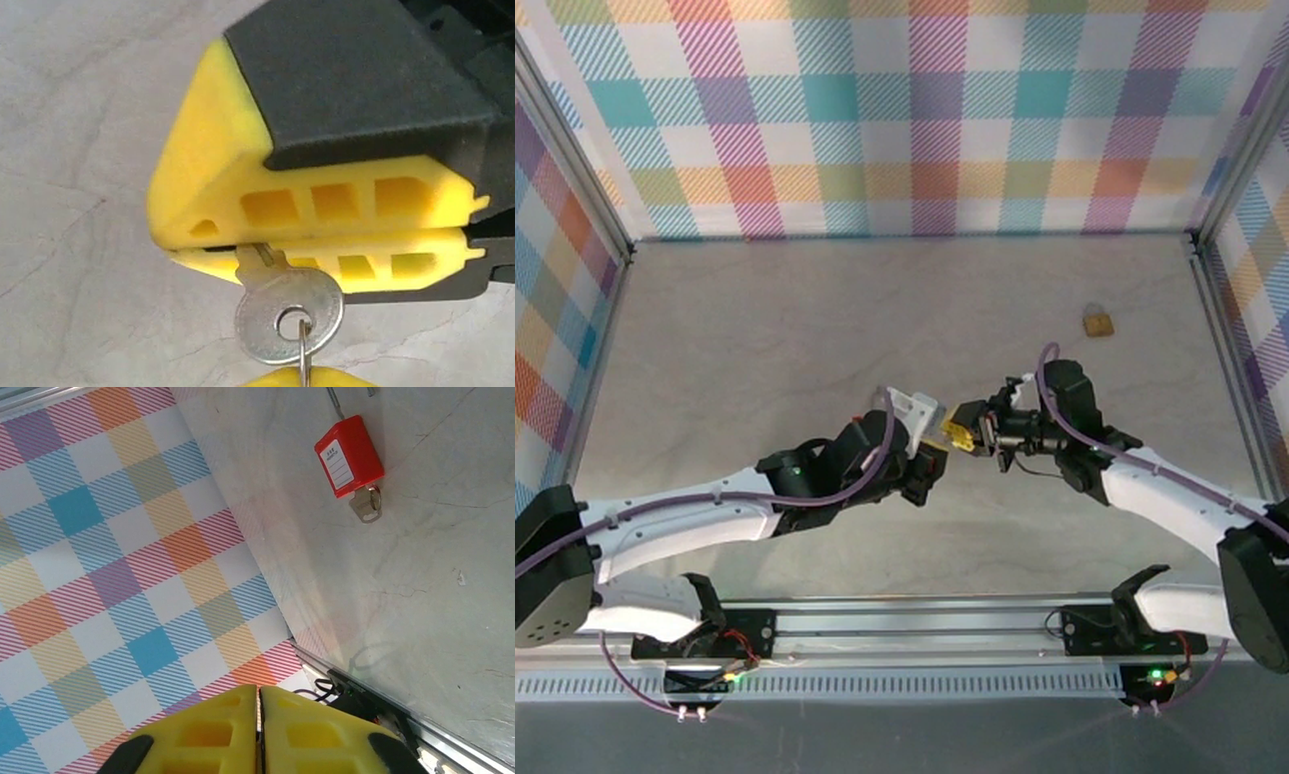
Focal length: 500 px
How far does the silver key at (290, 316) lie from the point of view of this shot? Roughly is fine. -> 10 cm
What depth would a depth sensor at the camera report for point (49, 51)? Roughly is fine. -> 30 cm
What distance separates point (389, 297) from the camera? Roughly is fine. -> 11 cm
